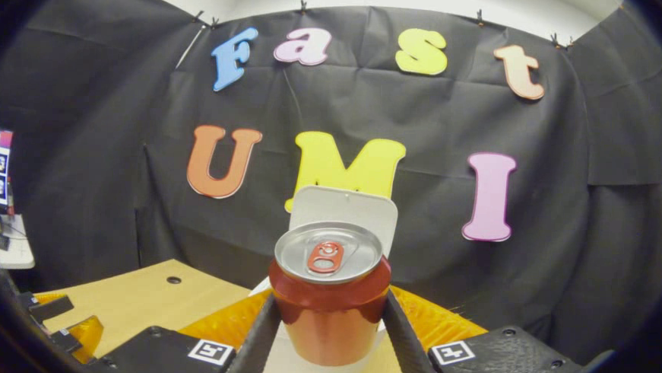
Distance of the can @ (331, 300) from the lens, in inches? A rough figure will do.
4 in.
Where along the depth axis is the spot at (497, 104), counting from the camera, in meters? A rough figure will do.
0.63 m.
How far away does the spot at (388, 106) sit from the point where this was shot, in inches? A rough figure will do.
29 in.
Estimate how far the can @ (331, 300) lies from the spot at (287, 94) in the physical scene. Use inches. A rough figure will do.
34 in.
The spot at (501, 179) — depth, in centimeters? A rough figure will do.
60 cm.
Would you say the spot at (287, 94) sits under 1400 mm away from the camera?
Yes.
